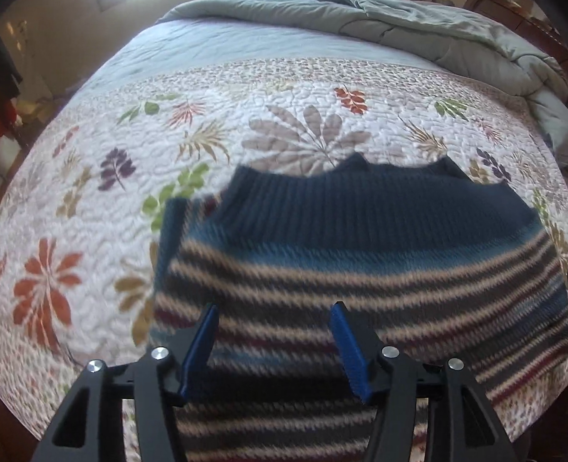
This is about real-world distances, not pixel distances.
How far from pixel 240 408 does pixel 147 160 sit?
1.040 ft

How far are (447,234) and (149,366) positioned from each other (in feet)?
0.77

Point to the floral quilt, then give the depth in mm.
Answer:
(81,222), 226 mm

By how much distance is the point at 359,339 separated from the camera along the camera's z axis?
0.08m

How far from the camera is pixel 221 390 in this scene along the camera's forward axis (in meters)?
0.13

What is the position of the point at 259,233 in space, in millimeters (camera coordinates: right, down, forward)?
(-19, 2, 188)

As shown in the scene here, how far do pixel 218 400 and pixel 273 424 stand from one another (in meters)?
0.04

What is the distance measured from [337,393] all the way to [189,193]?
24.3 cm

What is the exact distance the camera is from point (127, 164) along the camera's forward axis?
27.9 cm

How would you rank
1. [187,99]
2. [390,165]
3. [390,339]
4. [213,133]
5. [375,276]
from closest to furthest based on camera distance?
1. [390,339]
2. [375,276]
3. [390,165]
4. [213,133]
5. [187,99]

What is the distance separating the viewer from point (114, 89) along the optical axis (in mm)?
450

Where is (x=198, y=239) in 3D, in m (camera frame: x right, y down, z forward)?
(-0.067, 0.006, 0.176)

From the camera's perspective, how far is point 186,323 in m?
0.15

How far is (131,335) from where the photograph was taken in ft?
0.56

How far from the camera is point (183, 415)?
114mm

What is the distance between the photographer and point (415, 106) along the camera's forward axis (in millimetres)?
350

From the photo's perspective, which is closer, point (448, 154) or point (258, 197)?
point (258, 197)

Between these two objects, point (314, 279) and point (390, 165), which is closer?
point (314, 279)
